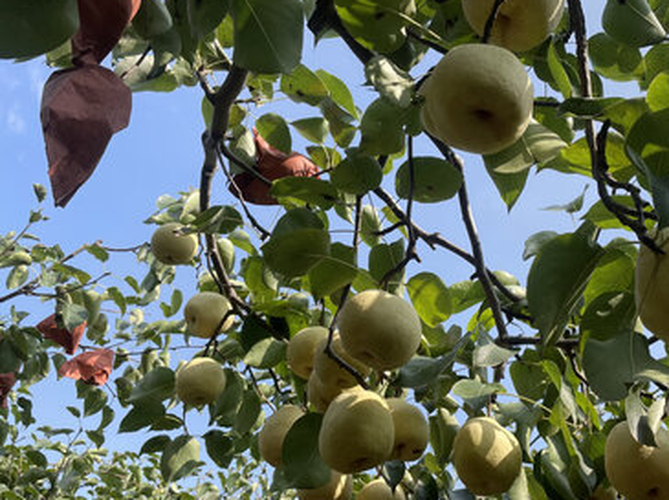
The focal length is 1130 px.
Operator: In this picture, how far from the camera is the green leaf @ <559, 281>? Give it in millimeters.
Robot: 834 mm.
